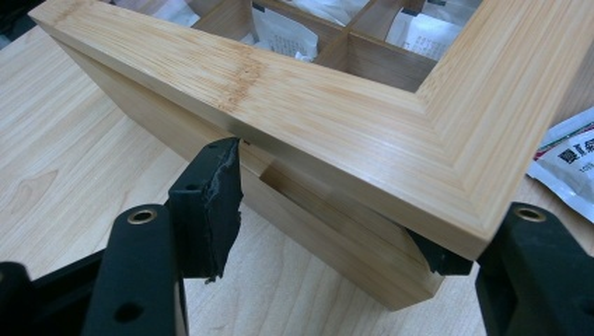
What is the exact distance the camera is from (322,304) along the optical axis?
0.508 ft

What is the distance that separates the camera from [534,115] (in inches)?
2.75

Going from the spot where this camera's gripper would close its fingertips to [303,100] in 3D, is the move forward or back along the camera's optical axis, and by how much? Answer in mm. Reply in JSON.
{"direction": "back", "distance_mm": 27}

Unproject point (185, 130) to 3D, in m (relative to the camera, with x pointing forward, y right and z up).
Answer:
(0.142, -0.052, 0.017)

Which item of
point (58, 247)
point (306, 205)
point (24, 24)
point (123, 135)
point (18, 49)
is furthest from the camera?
point (24, 24)

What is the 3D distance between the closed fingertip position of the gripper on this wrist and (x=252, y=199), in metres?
0.061

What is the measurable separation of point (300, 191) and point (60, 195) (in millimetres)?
196

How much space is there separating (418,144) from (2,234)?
25.9 cm

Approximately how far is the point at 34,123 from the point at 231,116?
25.0 centimetres

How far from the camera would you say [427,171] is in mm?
67

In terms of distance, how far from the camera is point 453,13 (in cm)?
16.4

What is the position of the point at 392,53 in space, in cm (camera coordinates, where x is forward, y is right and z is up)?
(13.3, 4.2, 5.0)

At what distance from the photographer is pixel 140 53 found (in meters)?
0.115

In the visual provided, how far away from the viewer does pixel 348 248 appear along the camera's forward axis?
114mm

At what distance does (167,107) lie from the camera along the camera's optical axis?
134mm

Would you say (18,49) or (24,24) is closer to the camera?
(18,49)

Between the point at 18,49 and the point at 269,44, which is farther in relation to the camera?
the point at 18,49

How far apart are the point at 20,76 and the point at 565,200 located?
0.424 m

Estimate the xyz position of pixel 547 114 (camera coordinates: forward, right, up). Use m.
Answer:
(0.069, 0.058, 0.013)

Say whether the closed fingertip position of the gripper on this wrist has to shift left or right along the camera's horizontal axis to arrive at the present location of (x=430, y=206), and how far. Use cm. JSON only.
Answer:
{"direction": "right", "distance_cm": 1.8}

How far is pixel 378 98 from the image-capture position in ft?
0.262

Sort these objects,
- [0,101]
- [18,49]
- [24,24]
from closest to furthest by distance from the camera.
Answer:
[0,101] → [18,49] → [24,24]

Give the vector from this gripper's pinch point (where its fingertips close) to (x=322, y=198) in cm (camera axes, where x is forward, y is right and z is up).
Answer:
(-1.2, -0.1, -0.8)

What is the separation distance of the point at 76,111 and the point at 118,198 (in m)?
0.101

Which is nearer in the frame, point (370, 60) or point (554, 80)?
point (554, 80)

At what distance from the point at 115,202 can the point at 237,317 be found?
112 millimetres

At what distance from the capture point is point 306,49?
15.1 cm
